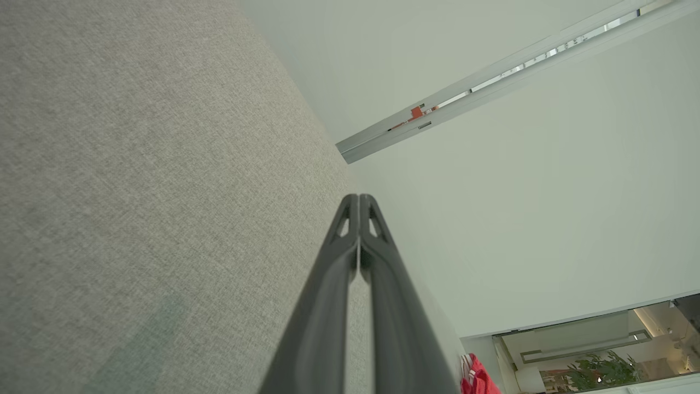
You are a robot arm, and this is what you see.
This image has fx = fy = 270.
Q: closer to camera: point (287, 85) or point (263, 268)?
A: point (263, 268)
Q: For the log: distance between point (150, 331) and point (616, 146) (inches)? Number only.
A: 37.2
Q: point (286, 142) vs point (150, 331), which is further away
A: point (286, 142)
